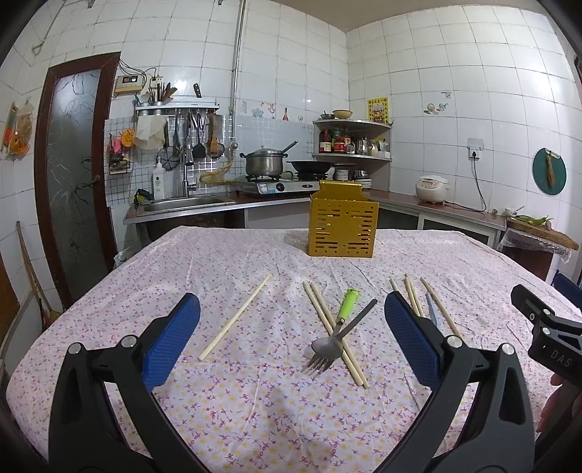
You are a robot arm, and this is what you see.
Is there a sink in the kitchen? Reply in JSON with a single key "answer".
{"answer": "yes"}
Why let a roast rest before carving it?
Resting helps the meat hold on to its juices so it stays moist when cut.
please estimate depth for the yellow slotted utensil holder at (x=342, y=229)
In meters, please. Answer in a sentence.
The yellow slotted utensil holder at (x=342, y=229) lies at roughly 0.490 meters from the camera.
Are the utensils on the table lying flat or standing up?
lying flat
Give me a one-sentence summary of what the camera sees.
A white-tiled kitchen with a speckled table in front holding a yellow slotted basket and scattered utensils, with black gripper parts at the edges of the view.
